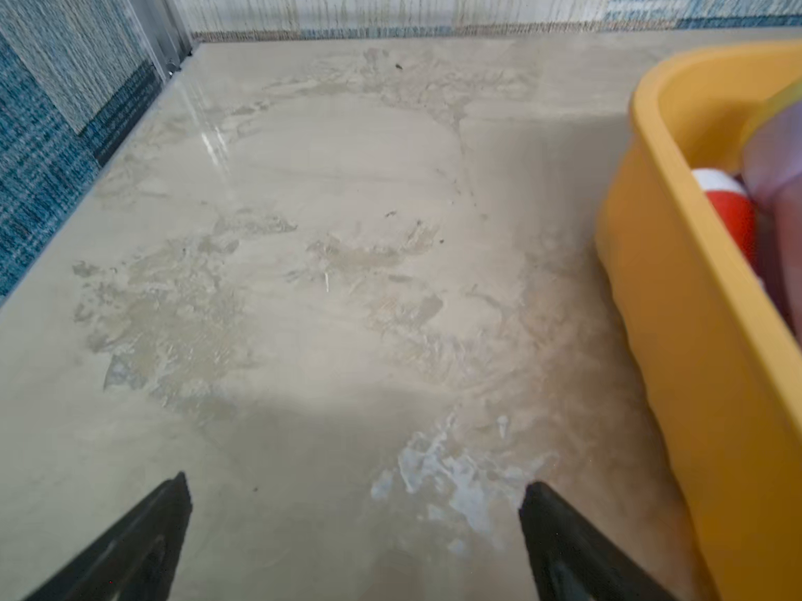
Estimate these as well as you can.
Input: sideways offset the yellow tray at 775,476 vs gripper
Tell me briefly.
Output: 0.093 meters to the right, more or less.
